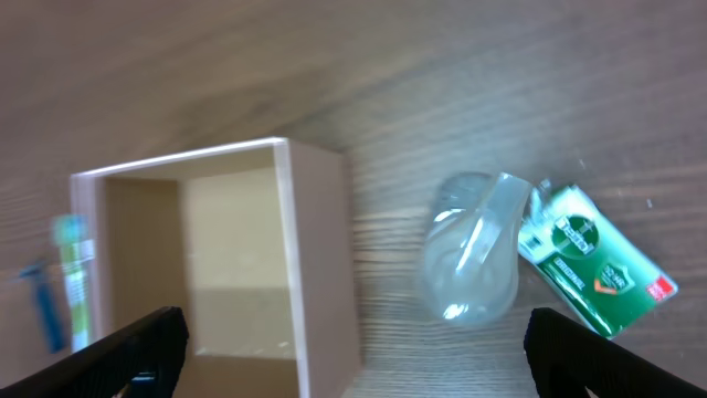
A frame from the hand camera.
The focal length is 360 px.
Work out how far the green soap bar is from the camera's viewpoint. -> 225 mm
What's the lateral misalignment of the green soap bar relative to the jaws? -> right: 163 mm
